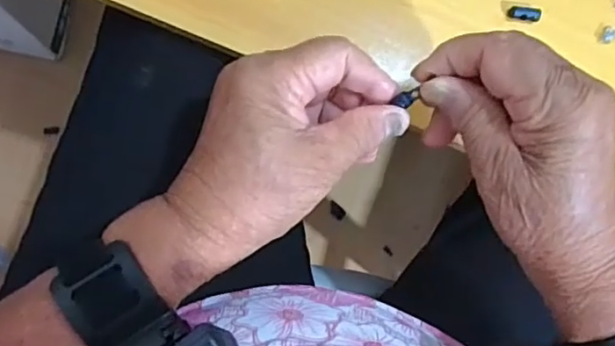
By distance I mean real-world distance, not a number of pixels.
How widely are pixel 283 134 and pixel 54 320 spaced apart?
0.126m

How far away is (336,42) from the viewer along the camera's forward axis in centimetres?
28.1

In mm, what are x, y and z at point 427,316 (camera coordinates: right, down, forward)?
(97, 116, 461)

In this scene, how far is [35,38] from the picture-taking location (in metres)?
0.695

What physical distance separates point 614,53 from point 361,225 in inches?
20.17

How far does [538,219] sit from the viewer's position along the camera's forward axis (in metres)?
0.254

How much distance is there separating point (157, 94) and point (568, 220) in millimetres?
236

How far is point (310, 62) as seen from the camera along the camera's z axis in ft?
0.896

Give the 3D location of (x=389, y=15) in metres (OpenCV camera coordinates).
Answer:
(0.050, -0.095, 0.360)

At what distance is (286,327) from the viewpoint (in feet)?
0.988

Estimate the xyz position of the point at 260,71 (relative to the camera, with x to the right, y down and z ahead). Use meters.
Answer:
(-0.021, -0.045, 0.266)

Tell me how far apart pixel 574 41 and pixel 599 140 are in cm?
15.7

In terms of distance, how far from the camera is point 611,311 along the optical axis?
252mm

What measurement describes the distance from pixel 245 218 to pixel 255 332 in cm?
7.1

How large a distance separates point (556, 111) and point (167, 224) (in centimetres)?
17.3

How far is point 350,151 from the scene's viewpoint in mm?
278

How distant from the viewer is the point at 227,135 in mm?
265

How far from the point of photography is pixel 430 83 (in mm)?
281
